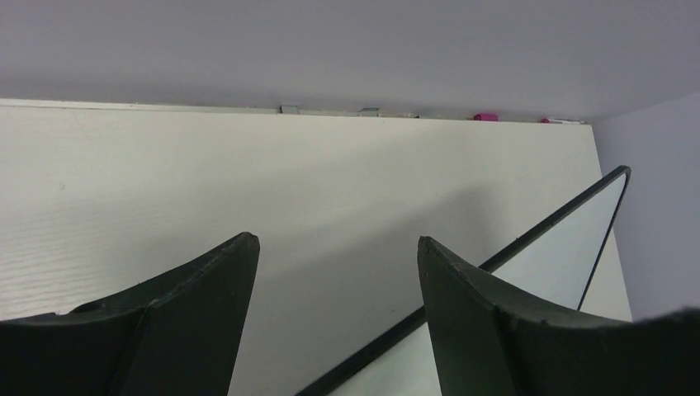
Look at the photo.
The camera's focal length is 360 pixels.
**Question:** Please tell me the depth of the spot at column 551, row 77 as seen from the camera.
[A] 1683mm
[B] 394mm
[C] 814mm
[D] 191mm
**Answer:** B

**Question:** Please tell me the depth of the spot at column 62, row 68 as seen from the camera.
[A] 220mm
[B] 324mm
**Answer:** A

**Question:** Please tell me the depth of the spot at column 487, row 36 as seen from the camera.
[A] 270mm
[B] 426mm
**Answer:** A

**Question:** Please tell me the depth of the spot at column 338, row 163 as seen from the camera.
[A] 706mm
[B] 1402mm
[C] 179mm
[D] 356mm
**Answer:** D

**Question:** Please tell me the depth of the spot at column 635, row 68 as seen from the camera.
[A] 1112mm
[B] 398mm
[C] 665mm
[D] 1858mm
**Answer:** B

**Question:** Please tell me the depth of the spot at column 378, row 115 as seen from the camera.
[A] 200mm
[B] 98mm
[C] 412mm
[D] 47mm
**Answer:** C

